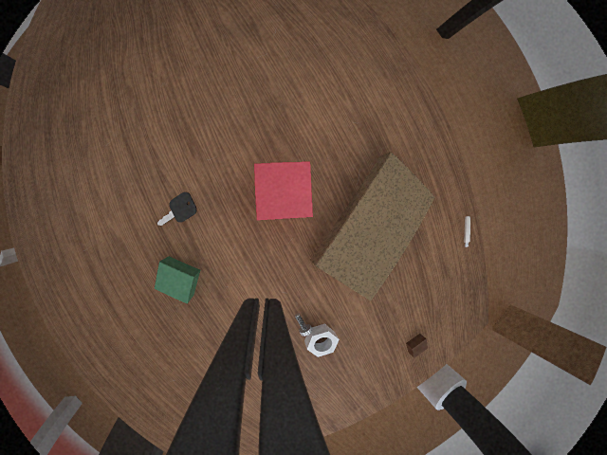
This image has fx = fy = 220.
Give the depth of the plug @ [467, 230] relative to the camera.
Roughly 247 millimeters
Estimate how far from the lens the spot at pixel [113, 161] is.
Roughly 169 millimeters
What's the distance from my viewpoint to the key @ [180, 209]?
Roughly 188 millimeters
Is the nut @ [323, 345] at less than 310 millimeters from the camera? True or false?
True
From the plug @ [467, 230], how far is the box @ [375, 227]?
Roughly 171 millimeters
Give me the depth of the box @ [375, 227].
Roughly 200 millimeters
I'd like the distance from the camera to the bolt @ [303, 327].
Roughly 214 millimeters
